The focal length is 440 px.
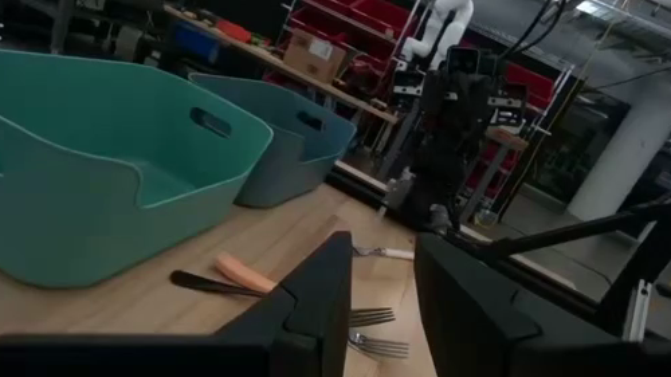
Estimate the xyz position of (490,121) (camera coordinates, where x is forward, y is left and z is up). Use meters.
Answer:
(0.577, -0.209, 0.091)

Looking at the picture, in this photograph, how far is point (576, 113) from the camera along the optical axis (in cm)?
471.7

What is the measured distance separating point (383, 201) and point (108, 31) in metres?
4.229

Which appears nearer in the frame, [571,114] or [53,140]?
[53,140]

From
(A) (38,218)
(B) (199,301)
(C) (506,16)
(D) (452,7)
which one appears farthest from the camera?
(C) (506,16)

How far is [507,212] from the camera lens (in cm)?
476.7

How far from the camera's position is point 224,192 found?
1.452 ft

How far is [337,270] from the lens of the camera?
0.082 m

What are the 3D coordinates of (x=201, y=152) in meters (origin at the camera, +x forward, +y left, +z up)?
(0.524, 0.159, 0.044)

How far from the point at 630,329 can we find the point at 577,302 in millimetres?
92

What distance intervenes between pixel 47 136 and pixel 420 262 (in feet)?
1.486

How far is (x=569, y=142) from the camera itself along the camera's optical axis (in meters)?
4.796

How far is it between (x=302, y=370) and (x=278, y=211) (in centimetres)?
55.7

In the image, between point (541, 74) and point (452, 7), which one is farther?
point (541, 74)

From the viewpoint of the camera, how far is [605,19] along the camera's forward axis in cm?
437.1

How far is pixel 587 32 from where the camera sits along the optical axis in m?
4.502

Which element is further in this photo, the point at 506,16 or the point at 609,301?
the point at 506,16

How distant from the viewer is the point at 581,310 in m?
0.725

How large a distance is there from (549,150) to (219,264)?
515.9 cm

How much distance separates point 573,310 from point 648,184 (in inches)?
195.73

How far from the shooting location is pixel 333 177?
2.641 ft

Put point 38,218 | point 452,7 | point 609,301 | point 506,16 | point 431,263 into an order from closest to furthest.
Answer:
point 431,263 → point 38,218 → point 609,301 → point 452,7 → point 506,16

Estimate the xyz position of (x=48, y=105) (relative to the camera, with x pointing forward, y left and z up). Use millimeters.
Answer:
(418, 272, 79)
